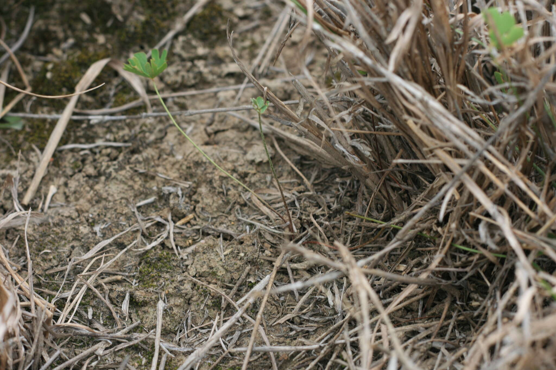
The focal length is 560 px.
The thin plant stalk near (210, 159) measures 1 millimetre across.
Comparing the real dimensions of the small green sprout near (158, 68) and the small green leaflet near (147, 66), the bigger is the small green sprout.
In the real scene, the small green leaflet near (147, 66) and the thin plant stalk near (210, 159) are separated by 38 millimetres, point to point.
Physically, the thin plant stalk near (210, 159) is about 68 millimetres in length.
